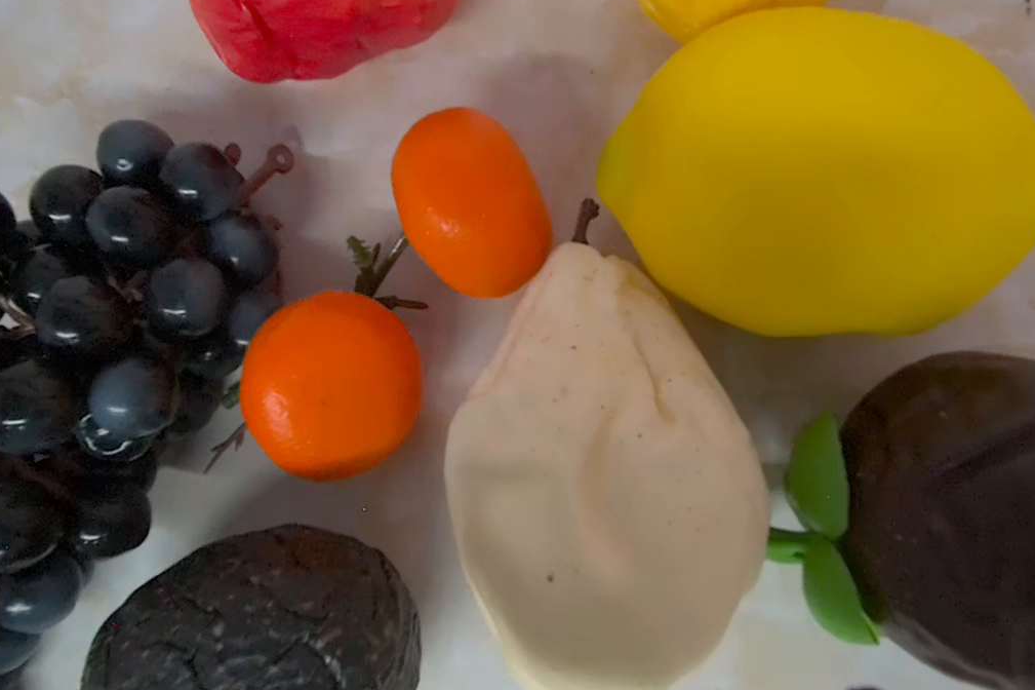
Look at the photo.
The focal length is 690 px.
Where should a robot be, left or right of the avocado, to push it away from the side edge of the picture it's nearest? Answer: Left
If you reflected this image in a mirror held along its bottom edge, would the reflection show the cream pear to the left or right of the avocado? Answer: Right
